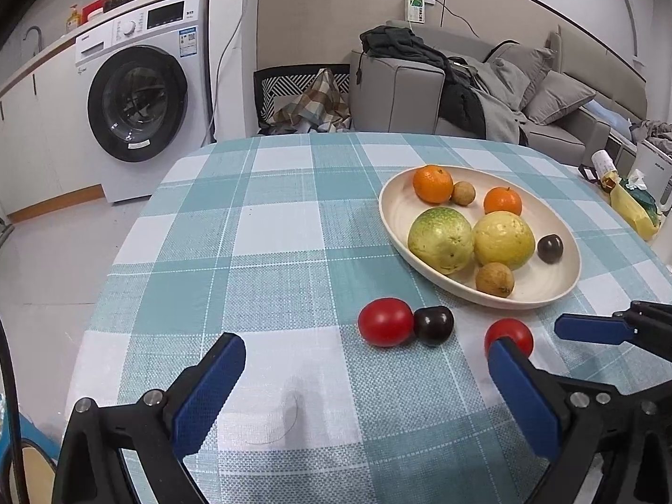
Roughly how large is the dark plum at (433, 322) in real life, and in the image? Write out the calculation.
Physical span ≈ 2.4 cm
Edges: (433, 306), (434, 346)
Span in the image = √((434 − 433)² + (346 − 306)²) = 40 px
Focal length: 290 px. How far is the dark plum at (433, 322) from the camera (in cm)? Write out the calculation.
Distance from the camera = focal length × physical span / span in the image = 290 × 2.4 / 40 = 17.4 cm
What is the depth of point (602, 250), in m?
0.272
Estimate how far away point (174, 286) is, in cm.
18.4
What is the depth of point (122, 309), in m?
0.159
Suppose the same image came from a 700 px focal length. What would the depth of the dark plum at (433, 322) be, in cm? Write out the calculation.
Distance from the camera = focal length × physical span / span in the image = 700 × 2.4 / 40 = 42.0 cm
